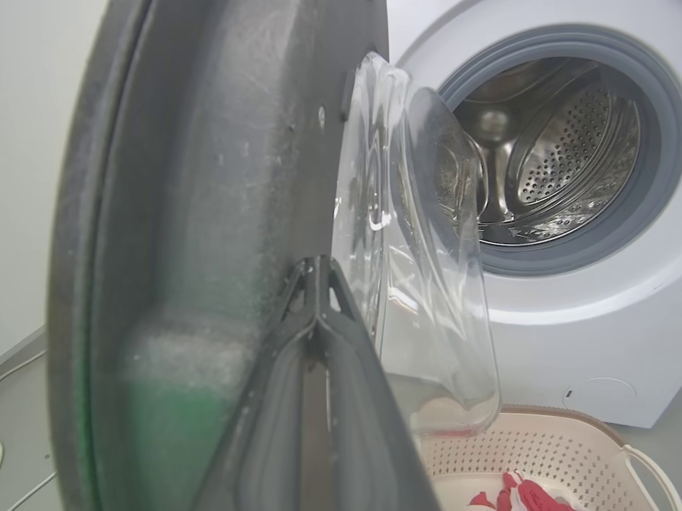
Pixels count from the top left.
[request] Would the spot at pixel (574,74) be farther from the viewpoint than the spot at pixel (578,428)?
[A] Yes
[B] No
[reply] [A]
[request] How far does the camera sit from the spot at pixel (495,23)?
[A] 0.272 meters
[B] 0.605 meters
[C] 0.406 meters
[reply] [C]
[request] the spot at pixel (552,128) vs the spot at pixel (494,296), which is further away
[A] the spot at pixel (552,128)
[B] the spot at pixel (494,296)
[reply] [A]
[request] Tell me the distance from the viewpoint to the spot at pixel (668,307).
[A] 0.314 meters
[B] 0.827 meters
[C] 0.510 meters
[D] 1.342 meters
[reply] [C]
